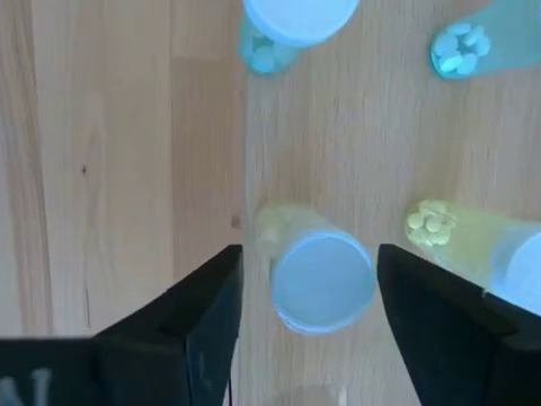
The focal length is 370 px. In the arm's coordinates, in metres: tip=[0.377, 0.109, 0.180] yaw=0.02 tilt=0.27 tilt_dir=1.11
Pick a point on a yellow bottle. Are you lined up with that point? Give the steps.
Yellow bottle: at (322, 282)
Going straight down, the gripper lands at: (304, 263)
Offset right in the picture ≈ 0.001 m
Offset up in the picture ≈ 0.001 m
Picture right, in the arm's axes = (cos(yaw), sin(yaw)) = (cos(0.02), sin(0.02)) = (1.000, 0.020)
Picture up, in the arm's axes = (-sin(yaw), cos(yaw)) = (-0.020, 1.000)
Move = offset right × picture right + offset up × picture up = 0.001 × (1.000, 0.020) + 0.001 × (-0.020, 1.000) = (0.001, 0.001) m
Target = tip + move = (0.377, 0.109) + (0.001, 0.001) = (0.378, 0.110) m
Length of the move = √(0.001² + 0.001²) = 0.001 m
Lined up (within 0.02 m)? 0.001 < 0.02, so yes
